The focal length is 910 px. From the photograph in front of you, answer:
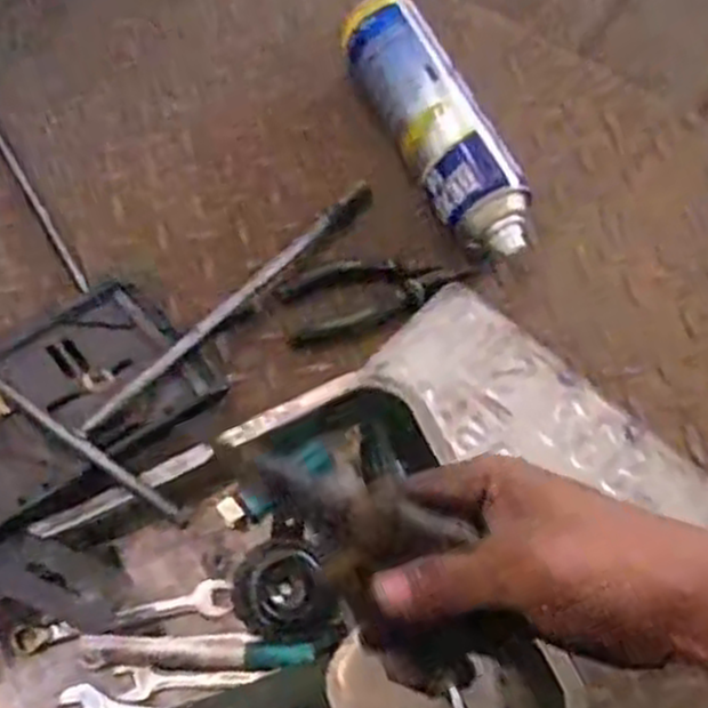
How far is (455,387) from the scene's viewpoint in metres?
0.64

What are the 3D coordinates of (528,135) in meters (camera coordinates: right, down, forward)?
(0.138, -0.173, 0.745)

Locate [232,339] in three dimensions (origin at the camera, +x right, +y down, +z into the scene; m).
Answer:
(-0.086, -0.010, 0.643)

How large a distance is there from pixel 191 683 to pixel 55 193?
382 mm

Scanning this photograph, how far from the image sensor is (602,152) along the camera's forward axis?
2.428 feet

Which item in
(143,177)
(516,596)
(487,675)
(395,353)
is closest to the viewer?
(516,596)

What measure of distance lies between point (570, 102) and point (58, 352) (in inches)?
18.04

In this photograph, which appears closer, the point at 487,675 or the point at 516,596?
the point at 516,596

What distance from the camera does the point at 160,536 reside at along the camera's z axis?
22.56 inches

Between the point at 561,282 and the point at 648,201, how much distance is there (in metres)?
0.10

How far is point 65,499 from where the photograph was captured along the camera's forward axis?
551 millimetres

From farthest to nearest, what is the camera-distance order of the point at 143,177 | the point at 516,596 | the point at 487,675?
1. the point at 143,177
2. the point at 487,675
3. the point at 516,596

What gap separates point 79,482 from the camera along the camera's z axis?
0.56m

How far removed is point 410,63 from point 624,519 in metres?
0.44

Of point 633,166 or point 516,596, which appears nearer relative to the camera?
point 516,596

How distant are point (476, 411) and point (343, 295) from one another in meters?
0.13

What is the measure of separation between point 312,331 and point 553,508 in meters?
0.34

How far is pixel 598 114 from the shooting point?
76.3cm

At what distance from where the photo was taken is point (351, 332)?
64.7 cm

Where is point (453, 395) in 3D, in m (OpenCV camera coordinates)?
(0.069, 0.030, 0.636)

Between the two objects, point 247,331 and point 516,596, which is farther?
point 247,331

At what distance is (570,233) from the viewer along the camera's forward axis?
27.46 inches

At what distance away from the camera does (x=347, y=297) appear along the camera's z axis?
65.8 cm
